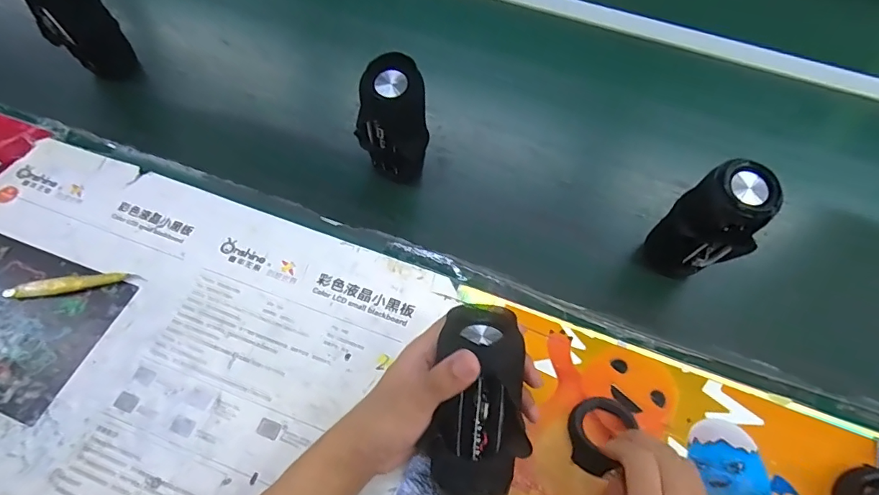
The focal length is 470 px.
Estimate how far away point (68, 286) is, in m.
0.466
